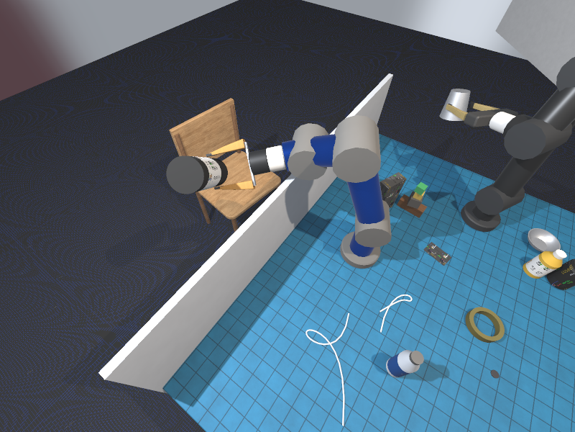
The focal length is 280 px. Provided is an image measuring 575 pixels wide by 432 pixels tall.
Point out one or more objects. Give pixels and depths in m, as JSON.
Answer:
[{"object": "block", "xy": [409, 209], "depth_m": 1.128}, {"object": "bottle", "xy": [544, 263], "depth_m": 0.921}, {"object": "cup", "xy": [456, 101], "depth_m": 1.009}]

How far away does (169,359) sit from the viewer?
717 mm

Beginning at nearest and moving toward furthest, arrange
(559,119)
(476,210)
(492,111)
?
(559,119), (492,111), (476,210)

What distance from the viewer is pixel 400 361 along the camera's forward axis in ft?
2.329

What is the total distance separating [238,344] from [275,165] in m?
0.539

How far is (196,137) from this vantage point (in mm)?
1588

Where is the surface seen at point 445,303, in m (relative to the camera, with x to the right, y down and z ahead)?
(0.523, 0.288, 0.920)

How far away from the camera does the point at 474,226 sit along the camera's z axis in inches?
42.70

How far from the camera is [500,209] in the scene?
972 mm

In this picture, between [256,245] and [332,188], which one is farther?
[332,188]

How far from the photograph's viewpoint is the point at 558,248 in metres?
1.016

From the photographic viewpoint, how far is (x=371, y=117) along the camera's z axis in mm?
1258

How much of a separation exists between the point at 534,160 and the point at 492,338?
1.807 feet

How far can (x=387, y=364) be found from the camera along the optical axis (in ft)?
2.608

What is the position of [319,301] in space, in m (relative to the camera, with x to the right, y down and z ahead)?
(0.105, 0.280, 0.917)

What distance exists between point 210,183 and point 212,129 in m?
1.051

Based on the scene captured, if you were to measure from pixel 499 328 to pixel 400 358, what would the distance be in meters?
0.389

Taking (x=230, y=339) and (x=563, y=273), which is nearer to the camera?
(x=230, y=339)
